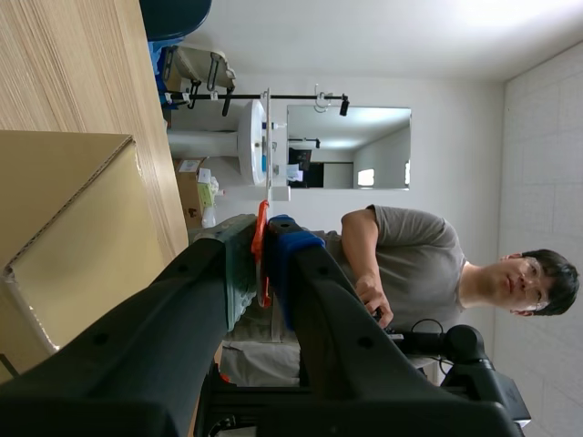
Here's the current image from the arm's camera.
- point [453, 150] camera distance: 2.41 meters.
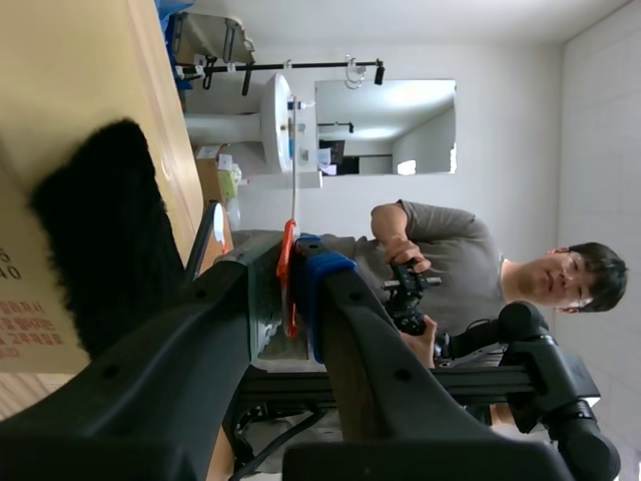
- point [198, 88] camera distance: 2.21 meters.
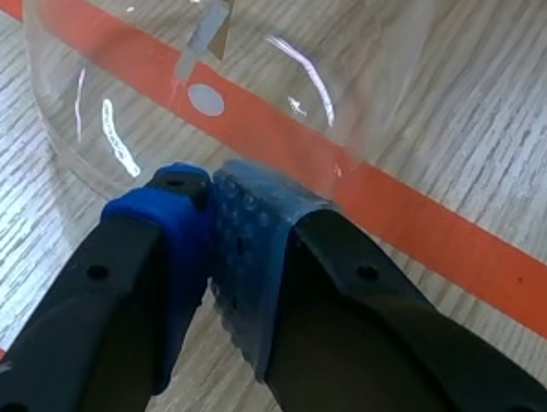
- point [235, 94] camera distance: 0.21 meters.
